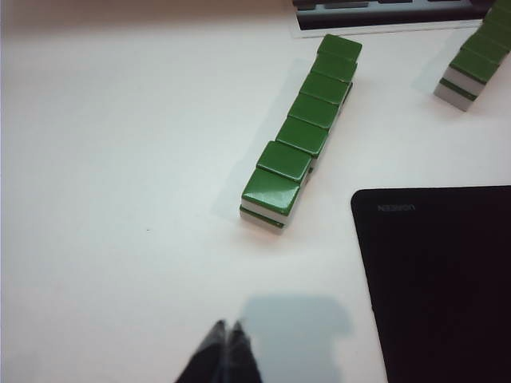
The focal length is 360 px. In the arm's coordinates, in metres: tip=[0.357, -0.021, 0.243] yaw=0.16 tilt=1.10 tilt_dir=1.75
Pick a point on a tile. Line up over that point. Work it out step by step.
Tile: pixel (322, 87)
Going straight down, the gripper lands: below the picture
Error right in the picture ~ 0.064 m
Error up in the picture ~ 0.275 m
Picture right, in the arm's axes = (cos(yaw), sin(yaw)) = (cos(0.16), sin(0.16)) = (0.987, 0.159)
Picture up, in the arm's axes = (-sin(yaw), cos(yaw)) = (-0.159, 0.987)
Move = error right * picture right + error up * picture up = 0.064 * (0.987, 0.159) + 0.275 * (-0.159, 0.987) = (0.019, 0.282) m
Goal = tip + move = (0.357, -0.021) + (0.019, 0.282) = (0.376, 0.261) m
Length of the move = sqrt(0.019**2 + 0.282**2) = 0.283 m
Lined up before moving (within 0.02 m)? 0.283 >= 0.02, so no
